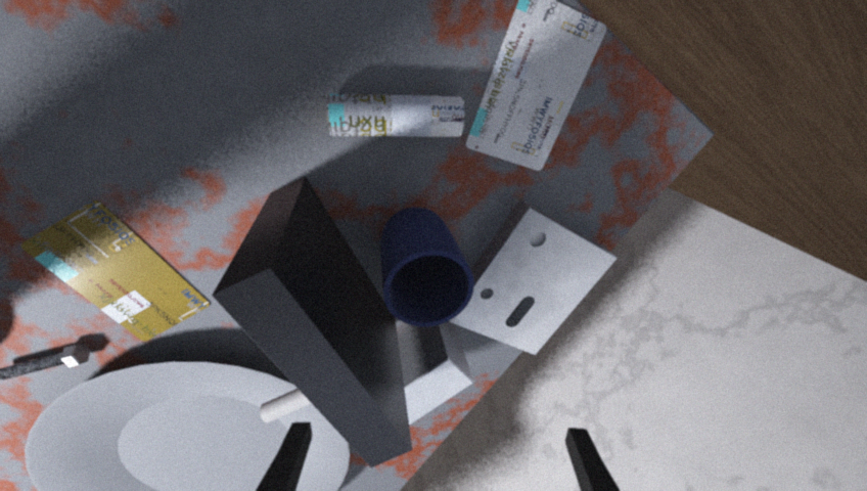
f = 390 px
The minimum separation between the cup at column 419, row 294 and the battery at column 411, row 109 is 1.8 in.
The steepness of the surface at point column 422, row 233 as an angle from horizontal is 89 deg.
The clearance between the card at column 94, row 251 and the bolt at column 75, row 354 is 1.1 in.
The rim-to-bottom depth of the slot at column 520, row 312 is 0.4 in.
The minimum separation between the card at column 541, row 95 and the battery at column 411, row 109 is 0.4 in.
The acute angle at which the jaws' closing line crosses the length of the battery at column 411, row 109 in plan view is 1 deg.
